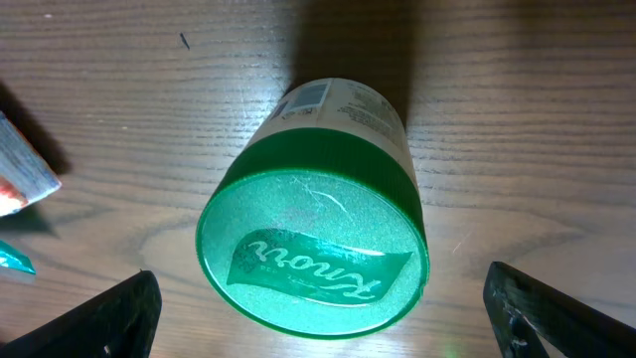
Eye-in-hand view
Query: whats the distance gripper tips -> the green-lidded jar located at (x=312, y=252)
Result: 0.016 m.
